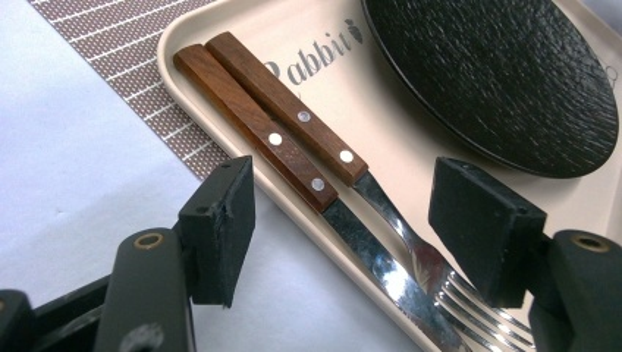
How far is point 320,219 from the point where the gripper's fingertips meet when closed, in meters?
0.034

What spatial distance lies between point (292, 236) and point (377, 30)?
0.415 ft

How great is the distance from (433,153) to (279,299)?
12.1 cm

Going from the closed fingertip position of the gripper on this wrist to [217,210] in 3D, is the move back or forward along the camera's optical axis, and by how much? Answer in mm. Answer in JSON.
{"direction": "back", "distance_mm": 41}

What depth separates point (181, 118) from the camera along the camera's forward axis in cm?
14.8

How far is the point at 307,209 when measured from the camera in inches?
5.54

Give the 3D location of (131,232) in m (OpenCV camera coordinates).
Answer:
(-0.070, 0.022, 0.123)

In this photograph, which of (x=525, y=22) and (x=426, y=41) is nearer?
(x=426, y=41)

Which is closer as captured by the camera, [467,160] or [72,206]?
[72,206]

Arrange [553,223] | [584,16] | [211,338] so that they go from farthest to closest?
[584,16], [553,223], [211,338]

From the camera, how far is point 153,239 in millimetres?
69

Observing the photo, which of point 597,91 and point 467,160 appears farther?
point 597,91

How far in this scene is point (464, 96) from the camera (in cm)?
19.6

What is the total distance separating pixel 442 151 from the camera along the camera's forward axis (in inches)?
7.50

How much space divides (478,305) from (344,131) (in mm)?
105

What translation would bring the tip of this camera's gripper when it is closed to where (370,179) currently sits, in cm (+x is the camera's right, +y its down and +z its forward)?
(1.8, 0.0, 4.0)

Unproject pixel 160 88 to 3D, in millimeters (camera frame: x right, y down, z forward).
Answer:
(-71, -41, 150)

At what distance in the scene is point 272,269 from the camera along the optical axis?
5.25 inches

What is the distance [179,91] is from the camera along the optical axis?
13.7cm

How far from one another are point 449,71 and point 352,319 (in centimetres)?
16.0

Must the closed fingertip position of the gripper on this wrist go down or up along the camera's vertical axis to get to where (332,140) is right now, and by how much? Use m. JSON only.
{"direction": "up", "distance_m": 0.019}

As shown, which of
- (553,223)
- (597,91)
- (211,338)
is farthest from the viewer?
(597,91)

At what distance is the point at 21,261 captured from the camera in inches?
4.24

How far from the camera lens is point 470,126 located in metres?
0.182

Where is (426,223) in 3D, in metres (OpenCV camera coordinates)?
(0.060, 0.025, 0.167)

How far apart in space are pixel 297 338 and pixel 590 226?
0.679 ft
